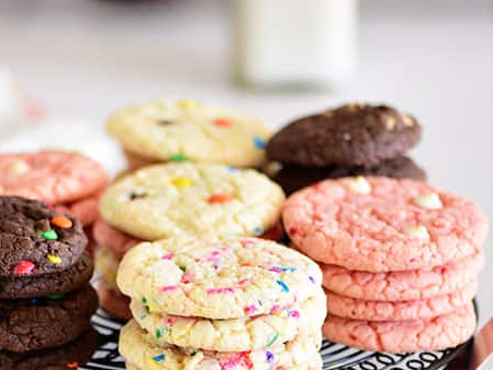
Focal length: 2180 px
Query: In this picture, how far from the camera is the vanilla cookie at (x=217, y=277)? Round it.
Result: 73 cm
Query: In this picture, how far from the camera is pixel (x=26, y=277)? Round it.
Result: 75 cm
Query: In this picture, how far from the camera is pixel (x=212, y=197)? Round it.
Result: 81 cm
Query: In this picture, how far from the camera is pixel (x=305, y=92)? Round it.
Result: 116 cm
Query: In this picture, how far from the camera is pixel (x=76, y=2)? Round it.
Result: 132 cm
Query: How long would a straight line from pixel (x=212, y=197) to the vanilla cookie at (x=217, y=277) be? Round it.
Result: 9 cm
